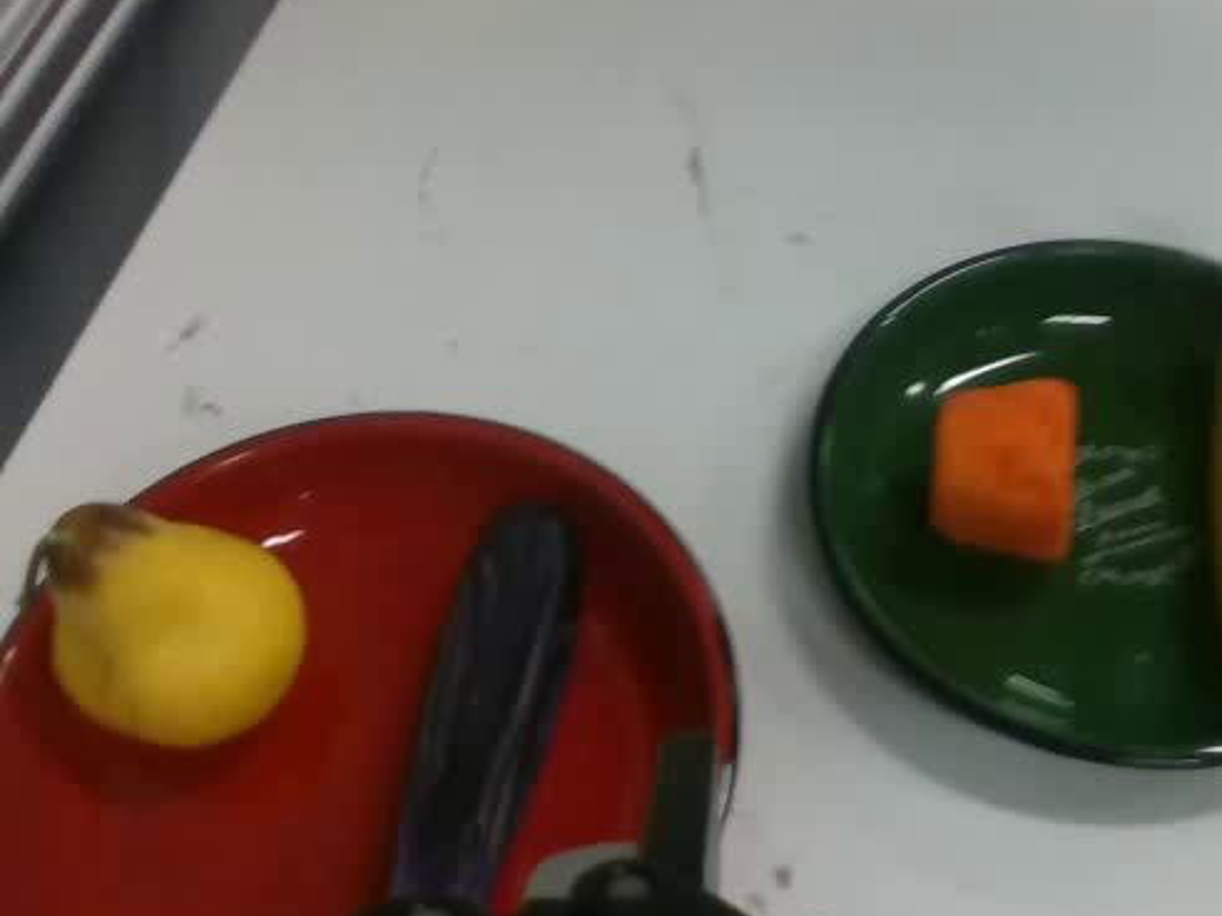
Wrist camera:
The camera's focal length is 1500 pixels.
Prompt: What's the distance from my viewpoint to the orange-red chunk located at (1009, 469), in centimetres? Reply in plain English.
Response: Along the camera's viewing axis, the orange-red chunk located at (1009, 469) is 49.0 cm out.

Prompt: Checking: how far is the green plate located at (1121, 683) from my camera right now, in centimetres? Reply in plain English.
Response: The green plate located at (1121, 683) is at a depth of 50.5 cm.

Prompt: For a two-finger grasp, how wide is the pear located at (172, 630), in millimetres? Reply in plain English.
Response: A gripper closing on the pear located at (172, 630) needs an opening of about 90 mm.

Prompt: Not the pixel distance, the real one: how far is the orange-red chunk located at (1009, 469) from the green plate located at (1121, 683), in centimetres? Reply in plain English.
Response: The direct distance between the orange-red chunk located at (1009, 469) and the green plate located at (1121, 683) works out to 8.3 cm.

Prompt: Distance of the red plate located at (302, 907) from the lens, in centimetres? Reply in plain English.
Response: In camera coordinates, the red plate located at (302, 907) has a depth of 46.9 cm.

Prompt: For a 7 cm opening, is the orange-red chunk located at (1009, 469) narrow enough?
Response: Yes

